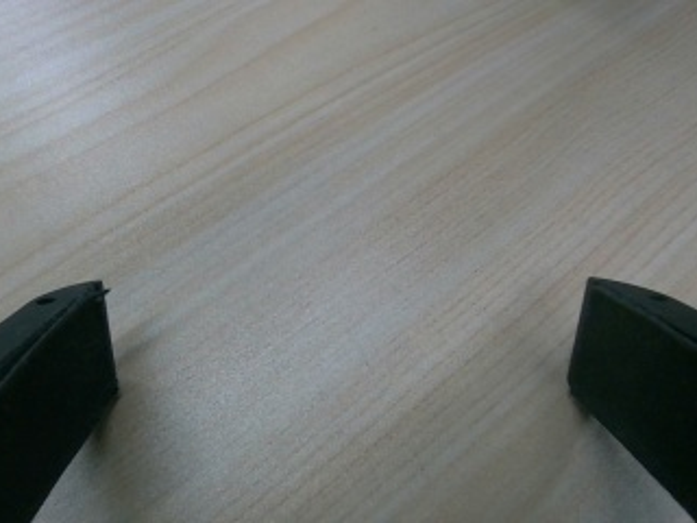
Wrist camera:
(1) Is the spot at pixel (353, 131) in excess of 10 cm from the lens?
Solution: Yep
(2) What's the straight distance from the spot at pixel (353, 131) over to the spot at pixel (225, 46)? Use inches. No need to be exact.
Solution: ~2 in
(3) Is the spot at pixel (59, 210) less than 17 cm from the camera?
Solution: Yep
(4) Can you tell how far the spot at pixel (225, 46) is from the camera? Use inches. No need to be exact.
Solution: It's about 6 in away.
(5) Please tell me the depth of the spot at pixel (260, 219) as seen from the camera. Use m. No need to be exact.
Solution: The spot at pixel (260, 219) sits about 0.11 m away.
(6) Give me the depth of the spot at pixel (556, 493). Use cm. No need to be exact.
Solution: Somewhere near 9 cm.
